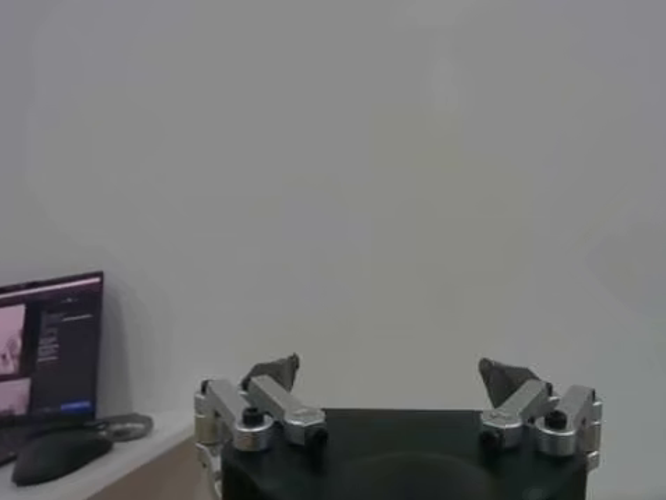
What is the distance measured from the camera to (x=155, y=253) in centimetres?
80.3

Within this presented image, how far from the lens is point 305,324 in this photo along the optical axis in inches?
28.86

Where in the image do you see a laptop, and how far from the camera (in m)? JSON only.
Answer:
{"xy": [9, 363], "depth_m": 0.805}

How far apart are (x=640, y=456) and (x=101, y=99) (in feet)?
3.392

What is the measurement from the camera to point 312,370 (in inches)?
28.60

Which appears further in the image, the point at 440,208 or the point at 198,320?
the point at 198,320

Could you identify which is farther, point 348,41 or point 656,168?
point 348,41

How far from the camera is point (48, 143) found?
0.869m

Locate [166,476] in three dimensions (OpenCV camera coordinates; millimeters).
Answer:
(-252, 346, 719)

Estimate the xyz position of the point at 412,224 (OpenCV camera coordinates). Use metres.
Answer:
(0.123, -0.040, 0.699)

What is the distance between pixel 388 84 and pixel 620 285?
0.458 m

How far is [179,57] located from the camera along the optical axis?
81.1 centimetres

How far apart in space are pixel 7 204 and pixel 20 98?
196 millimetres

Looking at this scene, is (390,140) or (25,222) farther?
(25,222)

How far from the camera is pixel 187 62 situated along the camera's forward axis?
806 millimetres

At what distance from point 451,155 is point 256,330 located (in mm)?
413

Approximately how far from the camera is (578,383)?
62.8 cm

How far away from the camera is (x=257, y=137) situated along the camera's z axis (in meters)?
0.768
